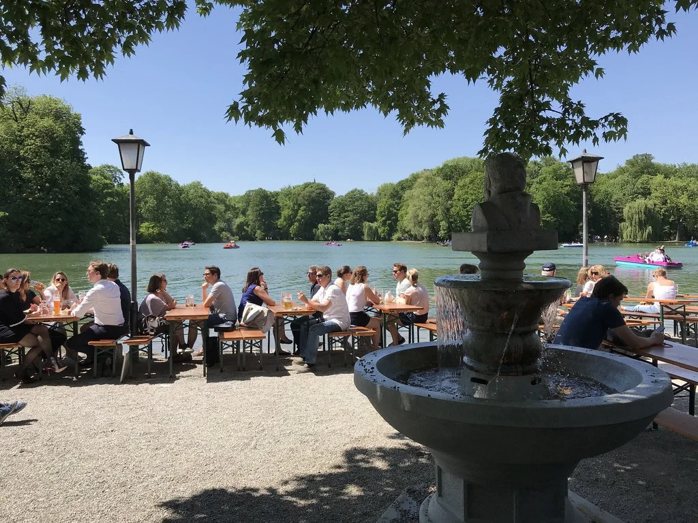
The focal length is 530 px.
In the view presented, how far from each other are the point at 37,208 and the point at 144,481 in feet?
169

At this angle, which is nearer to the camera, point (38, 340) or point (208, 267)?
point (38, 340)

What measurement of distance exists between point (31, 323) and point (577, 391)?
698 centimetres

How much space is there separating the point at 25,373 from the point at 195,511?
4800 millimetres

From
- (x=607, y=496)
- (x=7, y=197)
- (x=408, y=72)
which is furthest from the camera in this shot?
(x=7, y=197)

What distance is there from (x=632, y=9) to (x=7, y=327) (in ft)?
27.5

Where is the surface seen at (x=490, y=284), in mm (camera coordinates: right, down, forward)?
(817, 132, 3061)

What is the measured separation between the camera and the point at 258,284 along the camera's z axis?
28.5 ft

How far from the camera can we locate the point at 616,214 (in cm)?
7831

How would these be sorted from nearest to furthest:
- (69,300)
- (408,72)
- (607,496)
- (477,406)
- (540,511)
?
(477,406) → (540,511) → (607,496) → (408,72) → (69,300)

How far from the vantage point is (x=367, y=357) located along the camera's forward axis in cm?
349

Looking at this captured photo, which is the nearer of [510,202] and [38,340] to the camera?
[510,202]

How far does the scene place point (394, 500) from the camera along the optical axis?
377 cm

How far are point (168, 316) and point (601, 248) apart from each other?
6521cm

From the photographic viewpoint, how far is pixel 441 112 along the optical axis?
307 inches

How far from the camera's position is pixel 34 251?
165ft

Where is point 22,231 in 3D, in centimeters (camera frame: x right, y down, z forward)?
(-3017, -274, 4894)

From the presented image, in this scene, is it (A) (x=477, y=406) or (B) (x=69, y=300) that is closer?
(A) (x=477, y=406)

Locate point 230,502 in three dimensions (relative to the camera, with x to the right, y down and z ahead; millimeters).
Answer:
(-846, 1719, 3771)

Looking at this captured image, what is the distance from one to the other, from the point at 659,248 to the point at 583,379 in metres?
21.0

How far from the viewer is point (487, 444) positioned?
248 centimetres

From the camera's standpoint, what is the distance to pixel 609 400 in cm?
243

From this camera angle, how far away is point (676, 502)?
371 centimetres
